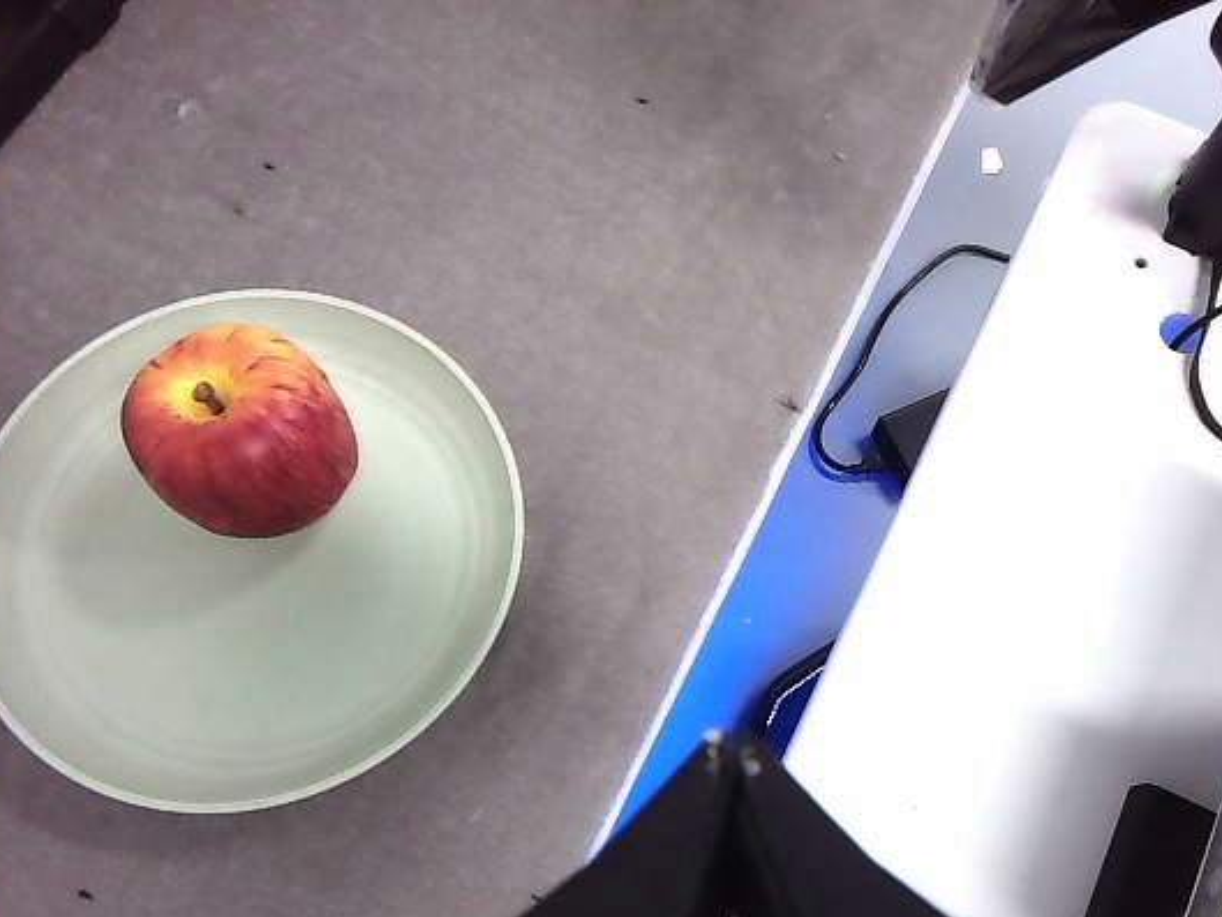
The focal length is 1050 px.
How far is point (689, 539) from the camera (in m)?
0.422
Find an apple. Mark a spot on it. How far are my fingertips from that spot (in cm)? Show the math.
Where the fingertips would meet: at (730, 767), depth ≈ 13.3 cm
Apple: at (241, 430), depth ≈ 33.2 cm
Ahead = object depth − fingertip depth = 33.2 − 13.3 = 19.9 cm
Right of the fingertips ≈ -15.4 cm
Down from the fingertips ≈ -6.6 cm
Total distance = √(ahead² + right² + down²) = √(19.9² + (-15.4)² + (-6.6)²) = 26.0 cm
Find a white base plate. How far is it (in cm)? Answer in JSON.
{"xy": [1130, 601], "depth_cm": 42.8}
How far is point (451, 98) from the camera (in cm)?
46.8
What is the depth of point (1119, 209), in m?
0.474
